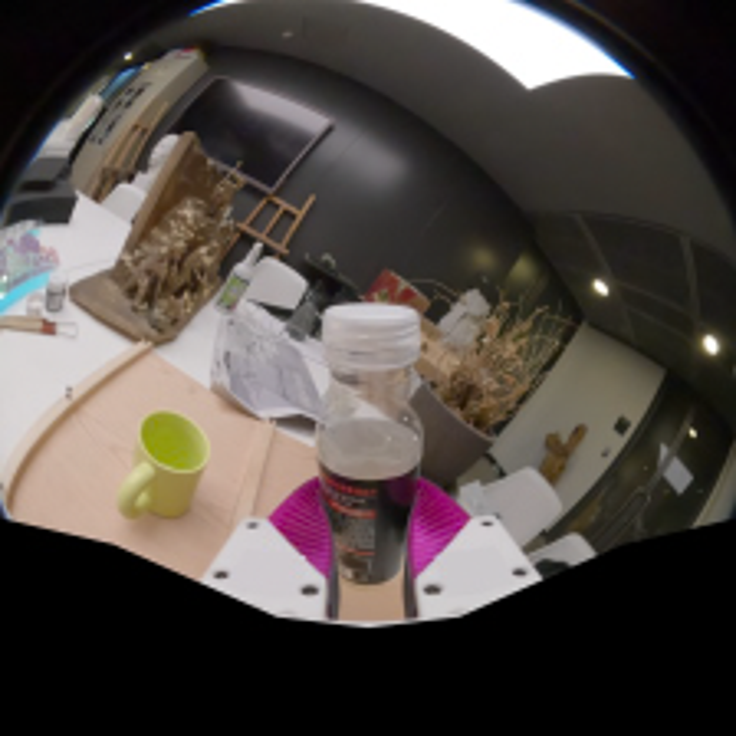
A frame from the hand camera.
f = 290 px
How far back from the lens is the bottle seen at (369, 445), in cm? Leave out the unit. 9.7
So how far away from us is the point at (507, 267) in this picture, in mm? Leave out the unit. 2651
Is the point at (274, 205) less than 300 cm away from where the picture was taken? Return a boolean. true
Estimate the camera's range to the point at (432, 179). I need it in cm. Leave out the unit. 219.7
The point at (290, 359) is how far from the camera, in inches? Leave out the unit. 29.9
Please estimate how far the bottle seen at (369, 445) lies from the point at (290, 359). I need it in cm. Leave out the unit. 69.8
